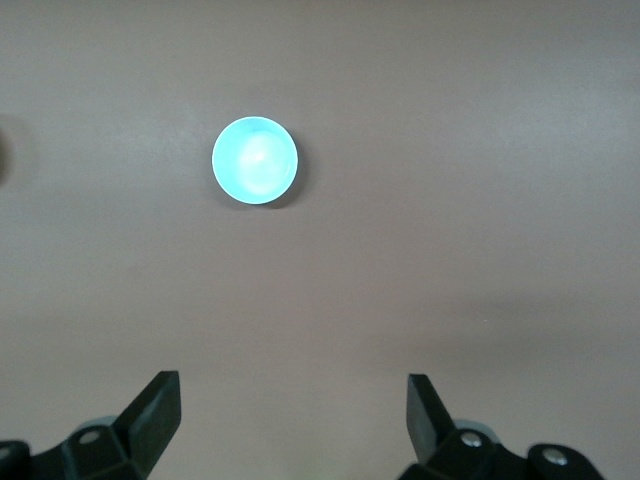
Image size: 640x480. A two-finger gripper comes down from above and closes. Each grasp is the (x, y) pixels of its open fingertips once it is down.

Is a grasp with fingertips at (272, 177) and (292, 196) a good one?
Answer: Yes

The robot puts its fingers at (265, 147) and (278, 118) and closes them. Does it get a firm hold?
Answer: Yes

